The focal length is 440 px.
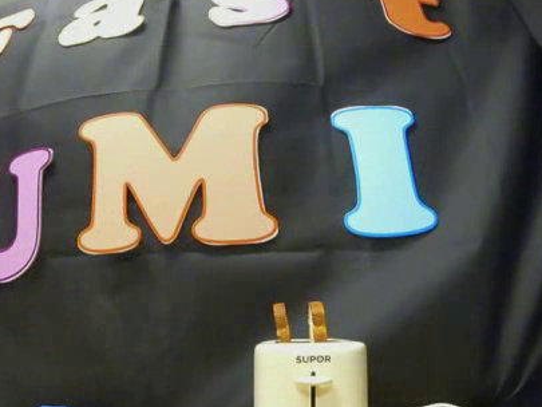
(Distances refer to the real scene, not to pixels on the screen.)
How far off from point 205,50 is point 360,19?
38.8 cm

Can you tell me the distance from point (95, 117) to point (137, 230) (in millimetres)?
341

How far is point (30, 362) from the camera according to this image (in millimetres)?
686

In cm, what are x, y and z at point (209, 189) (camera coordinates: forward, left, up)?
(81.2, 11.4, 3.2)

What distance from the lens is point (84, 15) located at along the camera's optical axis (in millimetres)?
1129

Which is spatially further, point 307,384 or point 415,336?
point 415,336

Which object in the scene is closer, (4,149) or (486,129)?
(486,129)

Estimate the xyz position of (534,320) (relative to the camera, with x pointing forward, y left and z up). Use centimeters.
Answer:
(59.1, -44.1, -18.2)

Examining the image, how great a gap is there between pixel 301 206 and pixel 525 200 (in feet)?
1.35

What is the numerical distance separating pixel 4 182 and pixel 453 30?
1.11m

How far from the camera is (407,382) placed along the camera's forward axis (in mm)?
611

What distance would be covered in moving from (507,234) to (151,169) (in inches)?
26.18

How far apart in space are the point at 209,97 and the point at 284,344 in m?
0.68

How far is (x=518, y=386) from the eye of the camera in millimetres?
566

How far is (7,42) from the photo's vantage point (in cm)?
112.0

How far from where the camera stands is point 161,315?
0.73 metres

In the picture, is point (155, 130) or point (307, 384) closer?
point (307, 384)

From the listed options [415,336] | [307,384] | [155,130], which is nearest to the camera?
[307,384]

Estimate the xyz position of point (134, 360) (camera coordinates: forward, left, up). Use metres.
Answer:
(0.699, 0.249, -0.315)

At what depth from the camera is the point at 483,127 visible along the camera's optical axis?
763 millimetres

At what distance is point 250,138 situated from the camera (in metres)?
0.85

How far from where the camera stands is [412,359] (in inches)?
24.44

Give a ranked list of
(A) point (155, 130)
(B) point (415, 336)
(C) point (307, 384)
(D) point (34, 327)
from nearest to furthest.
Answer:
(C) point (307, 384)
(B) point (415, 336)
(D) point (34, 327)
(A) point (155, 130)
